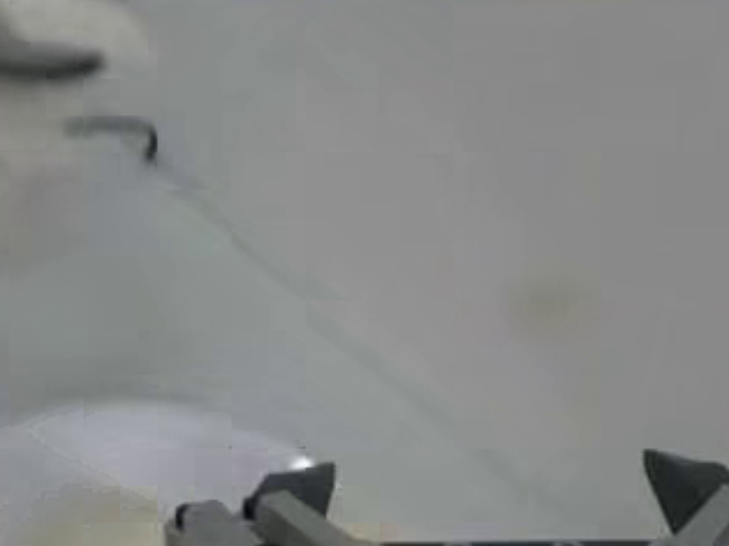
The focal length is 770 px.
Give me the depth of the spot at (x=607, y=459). Around 62.2 centimetres
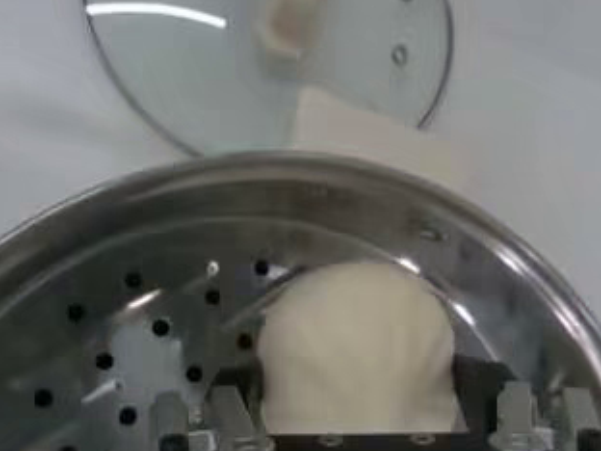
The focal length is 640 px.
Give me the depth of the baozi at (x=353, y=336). Around 22.7 centimetres
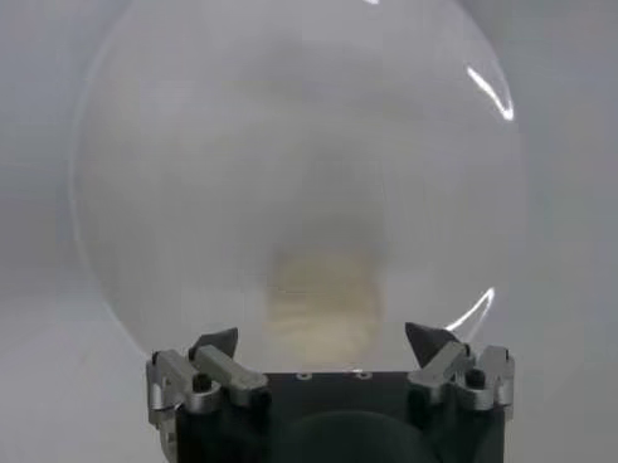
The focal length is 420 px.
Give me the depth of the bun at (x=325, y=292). Around 29.8 centimetres
